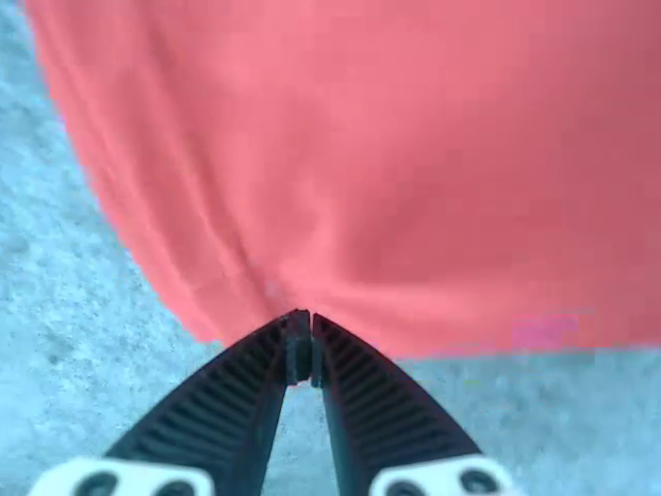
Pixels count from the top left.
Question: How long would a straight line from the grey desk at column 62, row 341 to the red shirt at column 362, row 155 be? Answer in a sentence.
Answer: Between the grey desk at column 62, row 341 and the red shirt at column 362, row 155, the distance is 5.4 inches.

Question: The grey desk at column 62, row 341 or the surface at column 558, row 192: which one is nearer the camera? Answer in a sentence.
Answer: Between the grey desk at column 62, row 341 and the surface at column 558, row 192, the one that comes first in depth is the surface at column 558, row 192.

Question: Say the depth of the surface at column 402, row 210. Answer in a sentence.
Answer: From the viewpoint of this photo, the surface at column 402, row 210 is 5.9 inches away.

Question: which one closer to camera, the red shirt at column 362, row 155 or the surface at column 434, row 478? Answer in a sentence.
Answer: Of the red shirt at column 362, row 155 and the surface at column 434, row 478, the camera is closer to the surface at column 434, row 478.

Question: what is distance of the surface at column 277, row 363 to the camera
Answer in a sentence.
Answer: The estimated depth of the surface at column 277, row 363 from the camera is 4.3 inches.

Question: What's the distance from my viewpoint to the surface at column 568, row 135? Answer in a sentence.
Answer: The distance between the lens and the surface at column 568, row 135 is 5.3 inches.

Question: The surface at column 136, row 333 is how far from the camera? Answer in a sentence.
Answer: The z-distance from the camera to the surface at column 136, row 333 is 7.0 inches.

